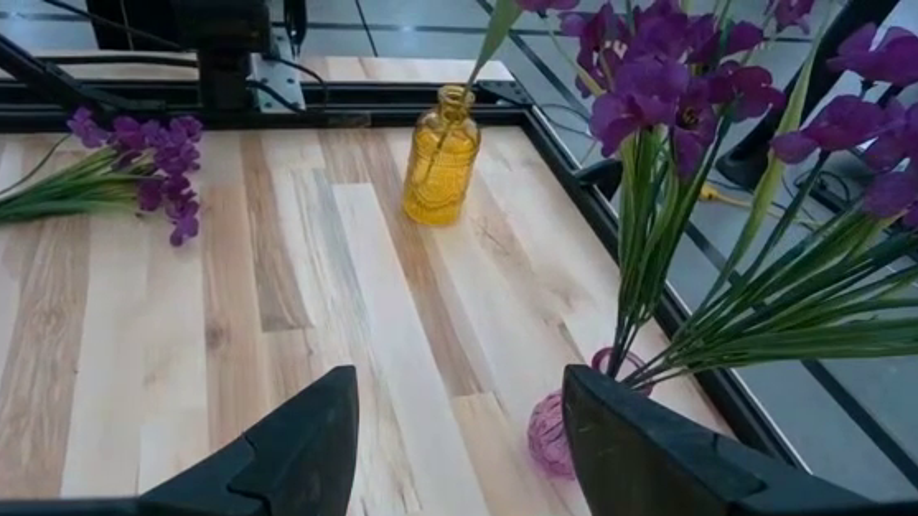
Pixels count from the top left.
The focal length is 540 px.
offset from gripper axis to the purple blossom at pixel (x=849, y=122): 13.9 cm to the right / 4.8 cm up.
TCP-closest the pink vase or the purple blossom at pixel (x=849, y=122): The purple blossom.
